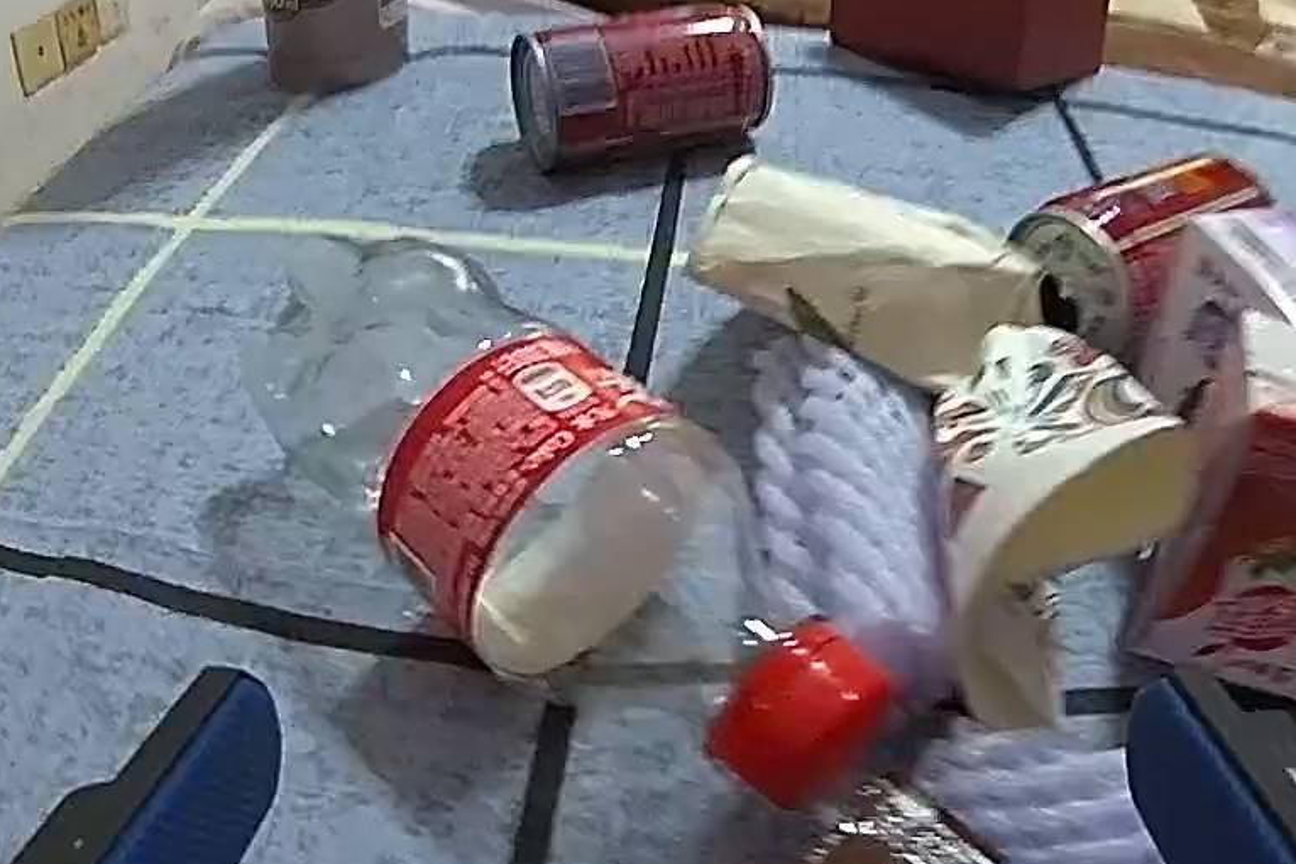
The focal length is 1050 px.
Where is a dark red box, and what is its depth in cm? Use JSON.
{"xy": [970, 0], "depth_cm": 40.2}
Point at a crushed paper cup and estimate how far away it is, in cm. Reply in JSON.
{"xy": [1037, 499], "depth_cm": 15.7}
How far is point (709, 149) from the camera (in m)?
0.38
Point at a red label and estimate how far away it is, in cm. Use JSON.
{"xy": [513, 474], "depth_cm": 16.9}
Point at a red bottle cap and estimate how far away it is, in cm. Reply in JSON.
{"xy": [796, 710], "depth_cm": 15.3}
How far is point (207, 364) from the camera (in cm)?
26.8
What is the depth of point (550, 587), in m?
0.18
